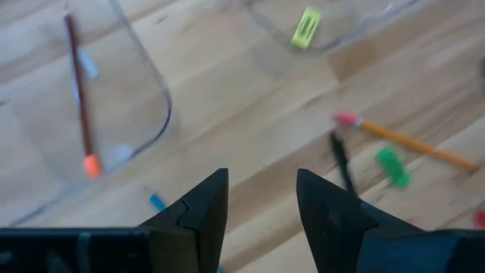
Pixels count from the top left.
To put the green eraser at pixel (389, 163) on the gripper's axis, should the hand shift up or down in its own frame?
down
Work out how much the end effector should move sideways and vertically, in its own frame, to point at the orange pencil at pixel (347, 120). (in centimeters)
right by 12, down by 3
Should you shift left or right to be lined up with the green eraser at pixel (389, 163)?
right
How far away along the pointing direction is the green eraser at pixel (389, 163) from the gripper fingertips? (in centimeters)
18
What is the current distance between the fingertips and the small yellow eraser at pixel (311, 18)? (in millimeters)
271
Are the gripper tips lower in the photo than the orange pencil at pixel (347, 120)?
yes
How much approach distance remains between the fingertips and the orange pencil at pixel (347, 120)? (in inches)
8
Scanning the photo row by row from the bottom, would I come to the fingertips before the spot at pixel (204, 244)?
no
